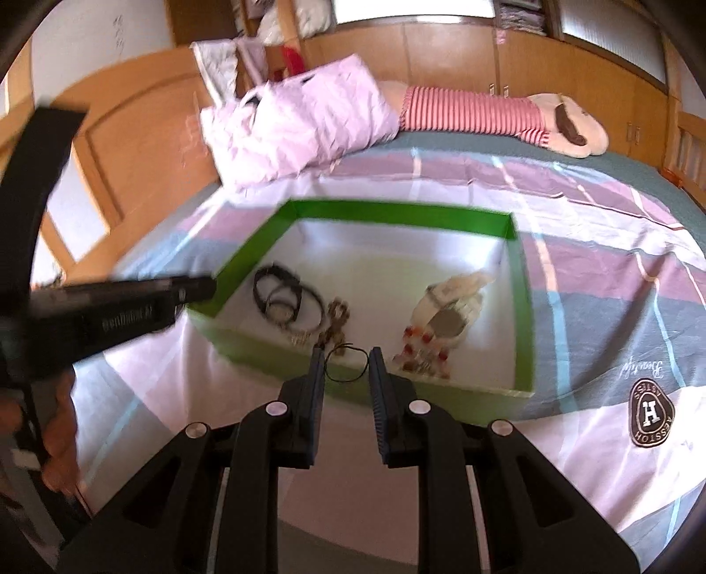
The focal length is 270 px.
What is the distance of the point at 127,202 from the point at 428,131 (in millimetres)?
945

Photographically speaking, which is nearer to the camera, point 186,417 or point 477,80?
point 186,417

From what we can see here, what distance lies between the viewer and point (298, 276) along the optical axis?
0.339 metres

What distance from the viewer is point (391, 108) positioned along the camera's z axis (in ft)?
2.276

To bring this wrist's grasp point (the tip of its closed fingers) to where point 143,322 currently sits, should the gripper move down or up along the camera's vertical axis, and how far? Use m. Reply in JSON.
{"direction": "up", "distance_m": 0.023}

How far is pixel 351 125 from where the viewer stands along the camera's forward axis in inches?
25.30

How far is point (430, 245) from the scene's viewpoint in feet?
1.048

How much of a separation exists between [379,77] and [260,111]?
0.683m

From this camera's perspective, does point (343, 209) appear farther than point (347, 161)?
No

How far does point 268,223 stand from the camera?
1.033 ft

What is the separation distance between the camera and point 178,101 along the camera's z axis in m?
0.482

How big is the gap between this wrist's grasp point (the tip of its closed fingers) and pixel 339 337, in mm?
128

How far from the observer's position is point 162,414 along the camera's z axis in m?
0.217

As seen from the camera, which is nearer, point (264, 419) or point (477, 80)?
point (264, 419)

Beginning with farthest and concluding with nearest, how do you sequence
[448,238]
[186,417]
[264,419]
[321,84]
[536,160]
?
[321,84] → [536,160] → [448,238] → [186,417] → [264,419]

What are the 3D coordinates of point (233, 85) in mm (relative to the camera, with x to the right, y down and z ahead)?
(-360, -632, 617)

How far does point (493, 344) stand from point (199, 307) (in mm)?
281

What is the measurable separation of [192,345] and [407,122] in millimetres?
938

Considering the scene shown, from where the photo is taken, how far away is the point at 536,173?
0.479 meters

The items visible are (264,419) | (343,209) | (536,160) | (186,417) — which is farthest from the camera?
(536,160)

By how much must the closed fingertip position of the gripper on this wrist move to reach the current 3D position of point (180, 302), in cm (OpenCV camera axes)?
(-9.9, -2.8, 0.7)

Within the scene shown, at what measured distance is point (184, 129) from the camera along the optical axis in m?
0.535

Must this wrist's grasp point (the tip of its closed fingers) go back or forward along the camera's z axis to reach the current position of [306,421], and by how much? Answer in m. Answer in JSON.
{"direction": "back", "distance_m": 0.056}

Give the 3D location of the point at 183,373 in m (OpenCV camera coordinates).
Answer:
(-0.185, 0.095, 0.253)

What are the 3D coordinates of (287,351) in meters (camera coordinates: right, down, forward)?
(-0.042, 0.043, 0.180)

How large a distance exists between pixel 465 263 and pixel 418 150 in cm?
47.5

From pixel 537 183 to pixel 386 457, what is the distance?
0.612 meters
